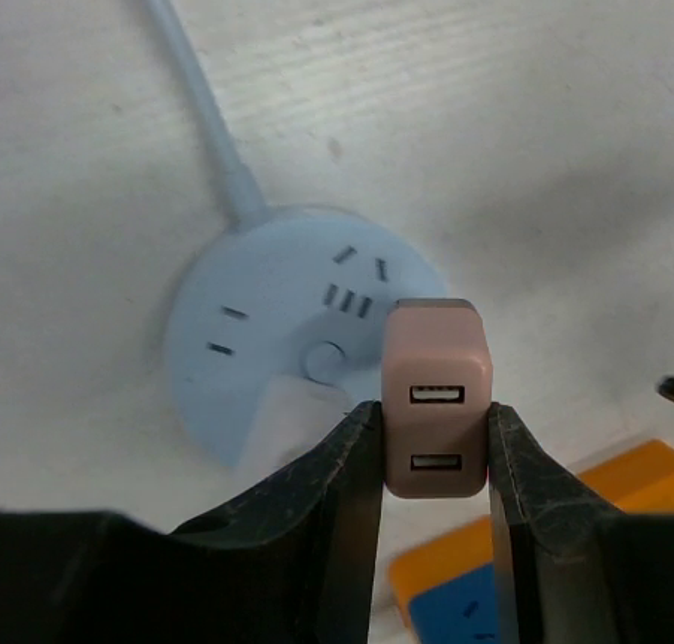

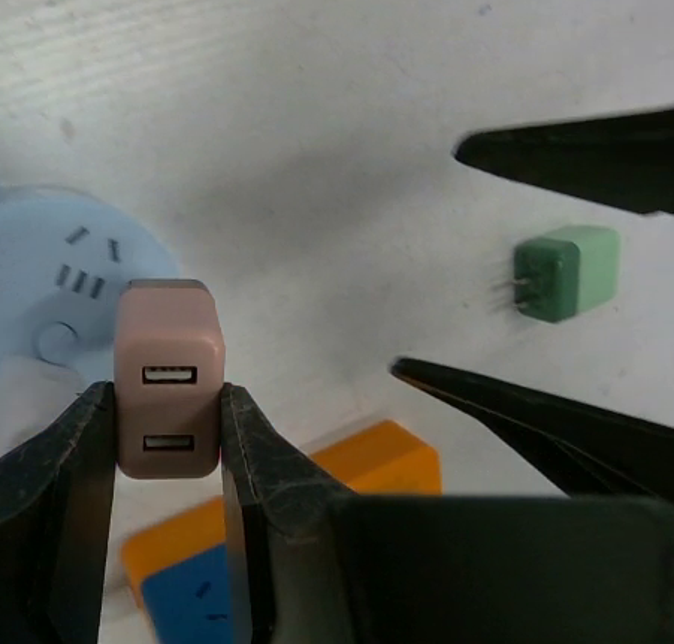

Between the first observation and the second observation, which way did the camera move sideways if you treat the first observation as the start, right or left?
right
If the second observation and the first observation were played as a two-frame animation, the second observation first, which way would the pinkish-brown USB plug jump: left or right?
right
